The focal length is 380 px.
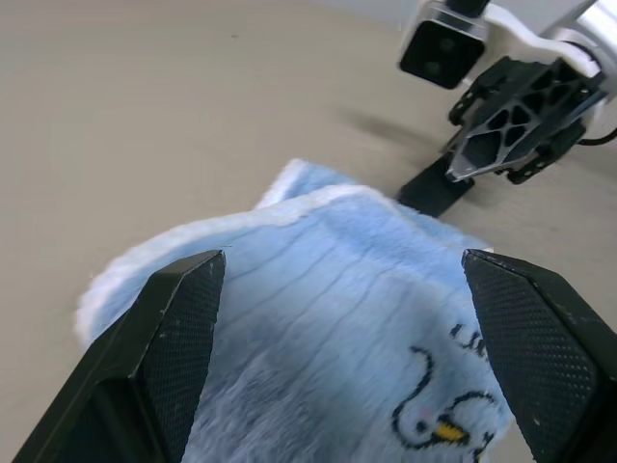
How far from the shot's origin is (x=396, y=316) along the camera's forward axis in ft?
0.398

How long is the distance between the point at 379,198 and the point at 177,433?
12.5cm

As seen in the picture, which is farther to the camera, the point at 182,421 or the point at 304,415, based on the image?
the point at 304,415

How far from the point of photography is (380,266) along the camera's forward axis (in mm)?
138

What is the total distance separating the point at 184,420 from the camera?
0.072 m

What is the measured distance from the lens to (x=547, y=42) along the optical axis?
194mm

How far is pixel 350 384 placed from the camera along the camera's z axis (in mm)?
104

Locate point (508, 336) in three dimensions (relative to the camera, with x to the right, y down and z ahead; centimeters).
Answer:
(4.2, 2.2, 8.0)

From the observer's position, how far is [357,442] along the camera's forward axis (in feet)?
0.329

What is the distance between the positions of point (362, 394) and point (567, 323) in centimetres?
5.7

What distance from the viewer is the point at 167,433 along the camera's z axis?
0.215 feet

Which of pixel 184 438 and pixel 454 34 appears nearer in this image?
pixel 184 438

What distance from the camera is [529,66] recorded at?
0.185m

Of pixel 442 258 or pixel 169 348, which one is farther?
pixel 442 258

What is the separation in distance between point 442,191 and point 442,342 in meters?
0.133

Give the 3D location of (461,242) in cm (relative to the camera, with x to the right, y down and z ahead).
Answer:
(6.8, 0.4, 16.9)

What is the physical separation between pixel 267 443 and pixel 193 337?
38 millimetres
